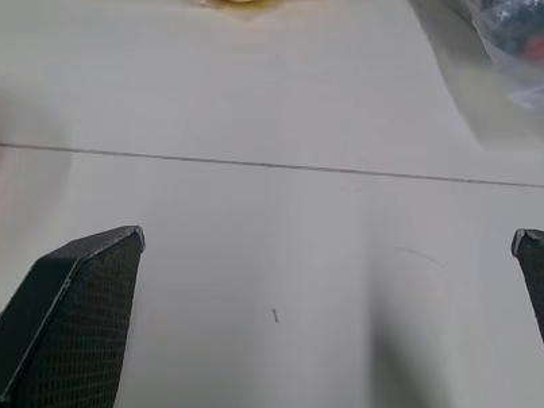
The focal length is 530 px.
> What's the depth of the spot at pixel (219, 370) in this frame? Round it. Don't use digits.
fifteen centimetres
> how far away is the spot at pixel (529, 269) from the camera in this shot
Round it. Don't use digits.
ten centimetres
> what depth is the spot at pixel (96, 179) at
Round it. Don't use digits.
twenty-one centimetres
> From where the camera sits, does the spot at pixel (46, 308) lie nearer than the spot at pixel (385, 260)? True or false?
true
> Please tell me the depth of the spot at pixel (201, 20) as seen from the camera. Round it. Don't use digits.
thirty-five centimetres
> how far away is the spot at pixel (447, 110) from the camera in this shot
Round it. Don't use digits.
twenty-seven centimetres
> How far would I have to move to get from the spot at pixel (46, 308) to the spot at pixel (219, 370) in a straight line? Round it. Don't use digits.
nine centimetres
